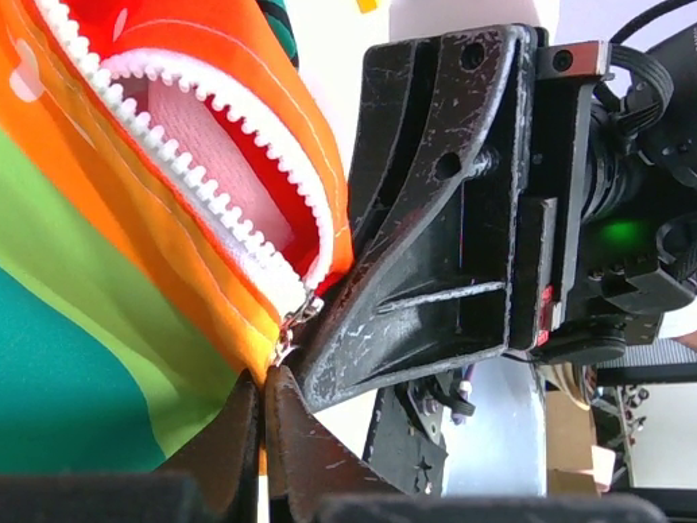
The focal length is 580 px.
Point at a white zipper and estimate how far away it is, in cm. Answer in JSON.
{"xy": [155, 65], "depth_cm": 11.6}
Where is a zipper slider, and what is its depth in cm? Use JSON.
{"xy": [279, 351], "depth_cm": 15.2}
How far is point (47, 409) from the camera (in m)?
0.130
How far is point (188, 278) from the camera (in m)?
0.145
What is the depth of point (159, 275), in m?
0.147
